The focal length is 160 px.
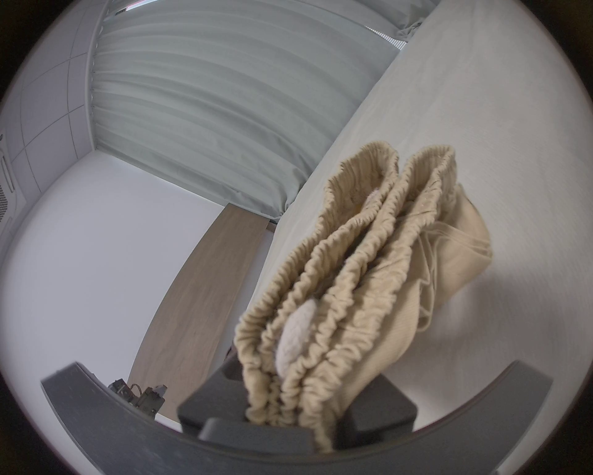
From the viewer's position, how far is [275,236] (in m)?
1.111

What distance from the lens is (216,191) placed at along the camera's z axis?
4.000ft

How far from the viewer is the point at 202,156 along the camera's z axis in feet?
3.371

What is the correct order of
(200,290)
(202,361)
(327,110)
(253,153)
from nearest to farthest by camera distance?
(202,361)
(327,110)
(200,290)
(253,153)

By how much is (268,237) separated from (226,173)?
60.2 centimetres

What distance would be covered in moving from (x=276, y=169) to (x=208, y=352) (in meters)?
1.177

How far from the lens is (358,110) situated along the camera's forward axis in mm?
627

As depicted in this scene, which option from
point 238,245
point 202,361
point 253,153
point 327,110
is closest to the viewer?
point 202,361

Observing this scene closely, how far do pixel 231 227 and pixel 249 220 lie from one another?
0.164 metres

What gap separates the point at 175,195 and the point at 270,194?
85.6cm

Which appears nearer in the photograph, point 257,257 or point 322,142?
point 322,142

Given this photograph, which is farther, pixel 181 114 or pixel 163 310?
pixel 181 114

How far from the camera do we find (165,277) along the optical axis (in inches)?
32.53

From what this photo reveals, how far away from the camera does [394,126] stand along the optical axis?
0.822ft

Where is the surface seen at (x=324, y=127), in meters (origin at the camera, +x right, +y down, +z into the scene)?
(0.161, -0.635, 0.801)

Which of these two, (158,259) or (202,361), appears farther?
(158,259)

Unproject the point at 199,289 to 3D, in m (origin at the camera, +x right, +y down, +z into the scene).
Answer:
(-0.574, 0.305, 0.839)

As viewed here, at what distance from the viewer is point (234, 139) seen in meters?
0.918

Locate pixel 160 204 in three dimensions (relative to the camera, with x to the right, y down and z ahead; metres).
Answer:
(-1.123, -0.276, 1.069)

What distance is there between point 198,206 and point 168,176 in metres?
0.412

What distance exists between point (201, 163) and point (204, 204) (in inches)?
14.09

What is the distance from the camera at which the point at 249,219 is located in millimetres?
1278

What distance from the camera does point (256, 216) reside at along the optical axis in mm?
1321
